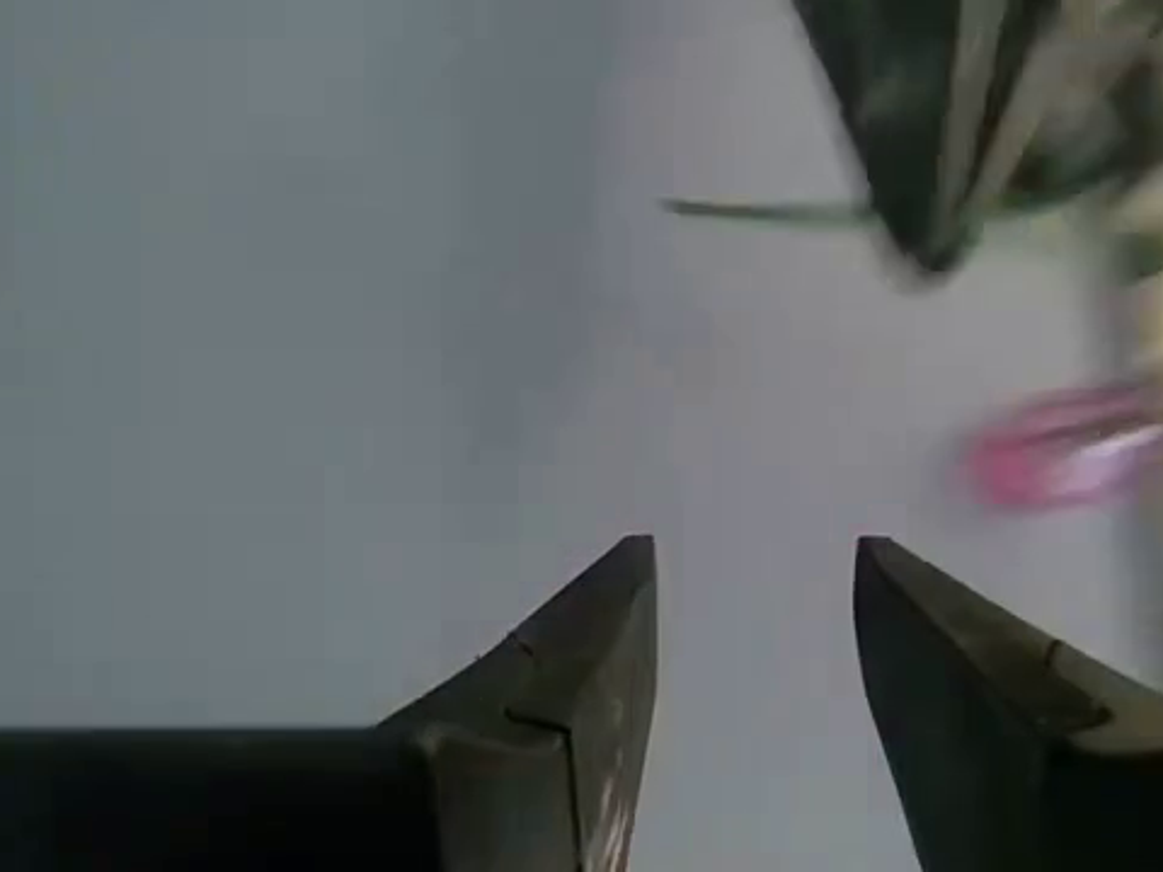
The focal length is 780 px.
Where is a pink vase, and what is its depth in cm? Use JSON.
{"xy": [1074, 449], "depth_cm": 36.3}
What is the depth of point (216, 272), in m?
0.25
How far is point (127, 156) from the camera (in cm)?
24.5
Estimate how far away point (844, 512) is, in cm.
36.0
